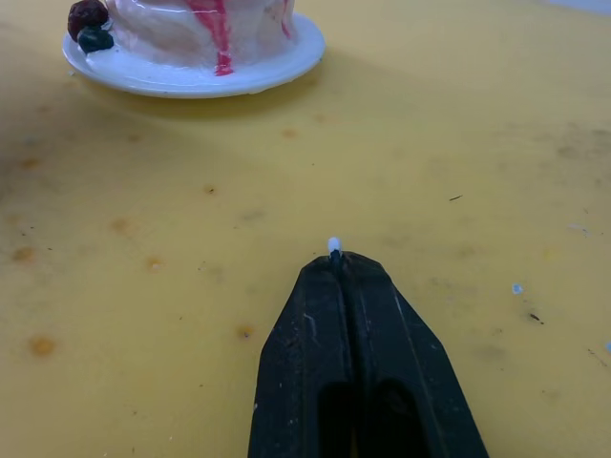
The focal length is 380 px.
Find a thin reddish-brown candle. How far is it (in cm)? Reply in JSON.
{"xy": [211, 13], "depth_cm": 14.3}
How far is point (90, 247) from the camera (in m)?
0.107
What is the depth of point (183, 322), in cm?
9.5
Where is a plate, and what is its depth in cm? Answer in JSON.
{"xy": [117, 69], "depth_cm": 15.4}
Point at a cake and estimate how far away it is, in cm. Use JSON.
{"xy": [220, 35], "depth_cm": 14.8}
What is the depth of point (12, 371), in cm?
8.4
